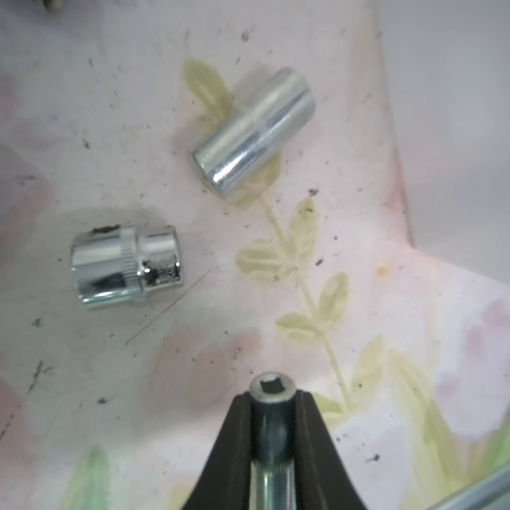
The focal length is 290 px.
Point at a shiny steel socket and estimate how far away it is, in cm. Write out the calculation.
Location: (278, 110)
Edges: (204, 180), (307, 82)
Size in the image = √((307 - 204)² + (180 - 82)²) = 142 px
Actual size ≈ 5.1 cm
Distance = focal length · actual size / size in the image = 290 · 5.1 / 142 = 10.4 cm
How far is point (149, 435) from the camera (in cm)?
11.5
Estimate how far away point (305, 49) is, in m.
0.12
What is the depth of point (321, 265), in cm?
12.8
